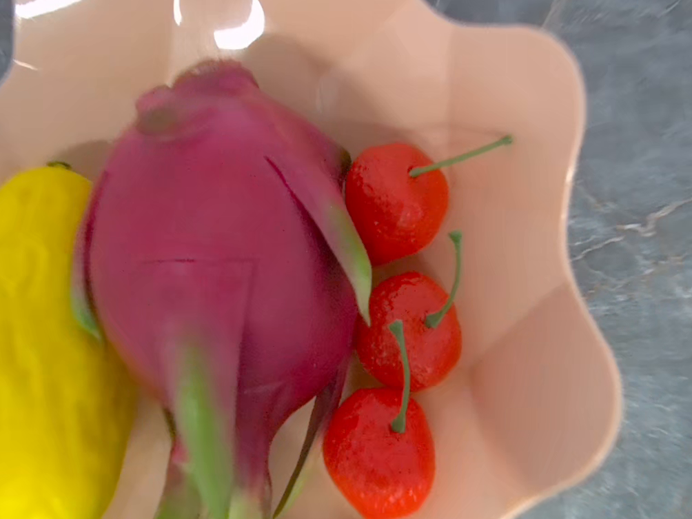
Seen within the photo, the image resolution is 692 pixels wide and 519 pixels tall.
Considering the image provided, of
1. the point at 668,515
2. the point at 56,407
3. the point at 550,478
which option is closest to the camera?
the point at 550,478

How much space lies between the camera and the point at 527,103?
147mm

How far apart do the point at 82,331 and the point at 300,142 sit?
90 millimetres

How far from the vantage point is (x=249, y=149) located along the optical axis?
5.25 inches

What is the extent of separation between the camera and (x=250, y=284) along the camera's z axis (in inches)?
4.83

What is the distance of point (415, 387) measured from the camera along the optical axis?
0.514ft

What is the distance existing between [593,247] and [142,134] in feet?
0.576

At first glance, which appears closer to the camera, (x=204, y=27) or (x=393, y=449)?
(x=393, y=449)

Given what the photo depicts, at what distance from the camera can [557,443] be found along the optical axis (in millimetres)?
128

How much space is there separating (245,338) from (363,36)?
118 mm

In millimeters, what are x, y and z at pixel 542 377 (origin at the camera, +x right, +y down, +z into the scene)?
(62, 35, 140)

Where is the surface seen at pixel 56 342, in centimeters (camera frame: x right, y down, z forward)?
(-9.0, 2.5, 15.0)

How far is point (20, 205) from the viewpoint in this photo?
6.59 inches

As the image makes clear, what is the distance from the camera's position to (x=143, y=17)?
7.71 inches

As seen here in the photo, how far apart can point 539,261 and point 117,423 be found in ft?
0.498

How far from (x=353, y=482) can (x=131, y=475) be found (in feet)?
0.302

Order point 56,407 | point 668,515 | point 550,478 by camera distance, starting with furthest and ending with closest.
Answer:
point 668,515
point 56,407
point 550,478

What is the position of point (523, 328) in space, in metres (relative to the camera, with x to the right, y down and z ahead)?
(0.060, 0.022, 0.150)

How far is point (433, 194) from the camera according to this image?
167 millimetres

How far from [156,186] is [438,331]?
0.096m

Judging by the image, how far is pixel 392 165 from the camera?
166 millimetres

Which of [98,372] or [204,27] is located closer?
[98,372]

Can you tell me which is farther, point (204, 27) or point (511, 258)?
point (204, 27)
